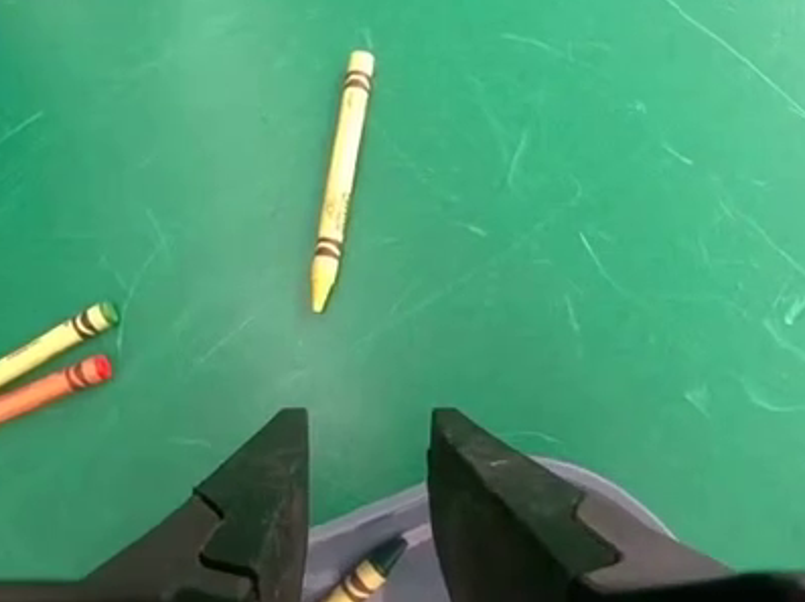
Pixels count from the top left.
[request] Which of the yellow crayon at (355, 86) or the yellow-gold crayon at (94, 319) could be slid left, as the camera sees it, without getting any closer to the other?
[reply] the yellow-gold crayon
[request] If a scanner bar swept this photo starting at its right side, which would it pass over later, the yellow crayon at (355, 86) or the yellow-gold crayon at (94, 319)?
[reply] the yellow-gold crayon
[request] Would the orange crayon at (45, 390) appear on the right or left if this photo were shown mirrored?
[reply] right
